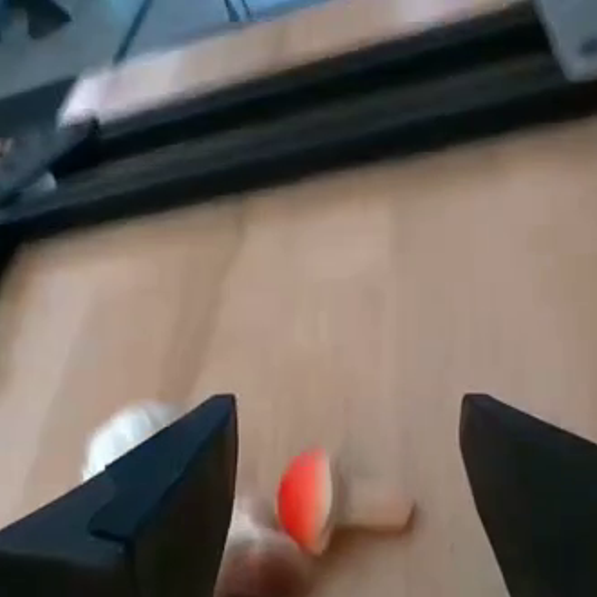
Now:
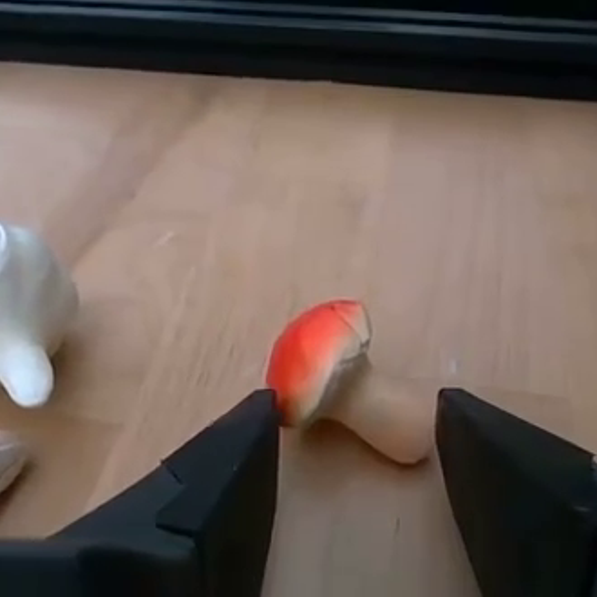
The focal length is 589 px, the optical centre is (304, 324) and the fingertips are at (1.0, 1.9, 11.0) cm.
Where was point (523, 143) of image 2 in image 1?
[501, 183]
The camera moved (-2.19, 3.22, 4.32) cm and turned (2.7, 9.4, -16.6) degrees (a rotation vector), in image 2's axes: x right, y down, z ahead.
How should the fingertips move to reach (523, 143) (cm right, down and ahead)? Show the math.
In image 1: (501, 183)
Lens distortion: small
Corrected for the turn = (501, 183) rotated by (-2.7, -9.4, 16.6) degrees = (424, 262)
Shift in y = 262 - 143 = 119 px
Pixels from centre = 262 - 324 = -62 px
Depth = (focal length · move down - pixels from centre · move ahead) / shift = (589 · 3.22 - (-62) · 4.32) / 119 = (1896.58 - (-267.84)) / 119 = 2164.42 / 119 = 18.2 cm
Right of the camera = (x - centre x) · depth / focal length = (523 - 304) · 18.2 / 589 = 6.8 cm
Down from the camera = (y - centre y) · depth / focal length = (143 - 324) · 18.2 / 589 = -5.6 cm
Offset = (right, down, depth) - fingertips = (6.8, -5.6, 18.2) - (1.0, 1.9, 11.0) = (5.8, -7.5, 7.2) cm
Would the fingertips close on that exact spot? no
